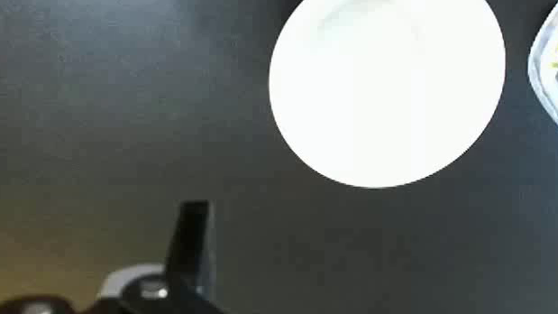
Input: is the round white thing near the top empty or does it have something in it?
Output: It looks empty.
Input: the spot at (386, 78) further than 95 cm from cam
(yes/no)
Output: no
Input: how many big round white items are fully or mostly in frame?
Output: just one
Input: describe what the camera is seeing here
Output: A dark surface with a round white dish near the top, part of another pale item at the right edge, and dark gripper parts at the lower left.
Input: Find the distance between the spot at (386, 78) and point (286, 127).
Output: around 11.5 cm
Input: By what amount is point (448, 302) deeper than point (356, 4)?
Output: around 12.7 cm
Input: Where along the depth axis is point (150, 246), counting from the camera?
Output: around 56.6 cm
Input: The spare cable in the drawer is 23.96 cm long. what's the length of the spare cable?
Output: 23.96 cm
